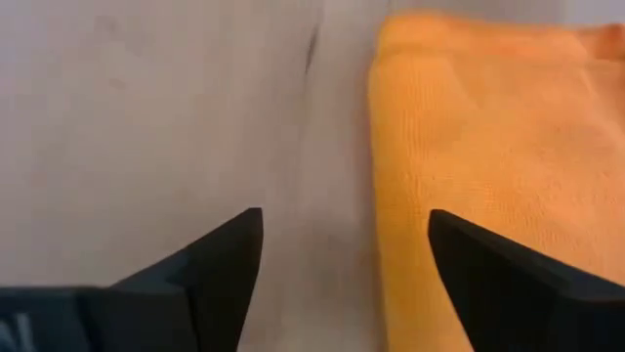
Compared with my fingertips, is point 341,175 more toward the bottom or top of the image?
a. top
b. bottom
a. top

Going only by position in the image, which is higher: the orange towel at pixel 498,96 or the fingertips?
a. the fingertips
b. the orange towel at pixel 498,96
b. the orange towel at pixel 498,96

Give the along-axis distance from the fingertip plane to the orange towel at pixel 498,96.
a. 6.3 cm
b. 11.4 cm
a. 6.3 cm

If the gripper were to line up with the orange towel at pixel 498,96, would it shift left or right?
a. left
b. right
b. right

